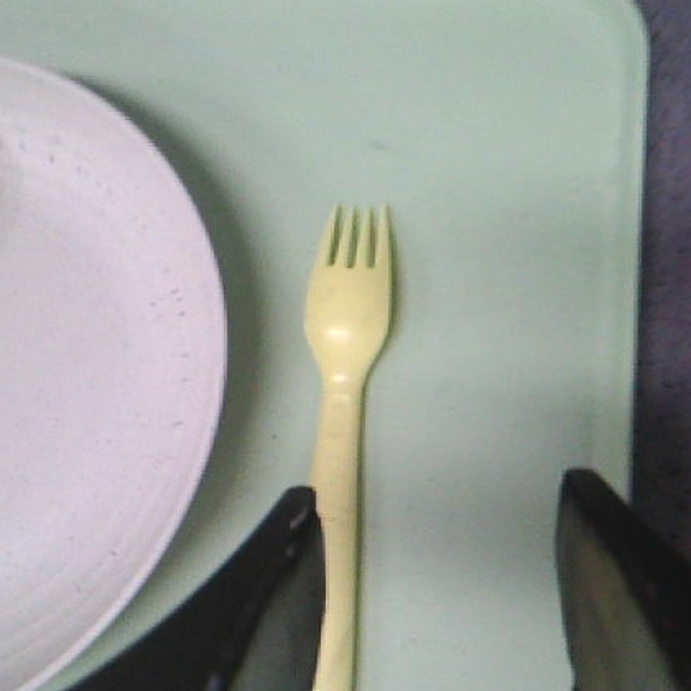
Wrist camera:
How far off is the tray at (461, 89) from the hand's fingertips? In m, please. around 0.186 metres
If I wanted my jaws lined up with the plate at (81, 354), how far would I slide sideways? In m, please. left by 0.111 metres
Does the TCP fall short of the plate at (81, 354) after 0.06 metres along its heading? yes
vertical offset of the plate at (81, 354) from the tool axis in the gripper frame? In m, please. down by 0.027 metres
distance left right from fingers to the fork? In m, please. left by 0.029 metres
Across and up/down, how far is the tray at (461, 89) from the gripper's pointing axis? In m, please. right by 0.005 metres; up by 0.047 metres
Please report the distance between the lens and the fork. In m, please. around 0.249 metres
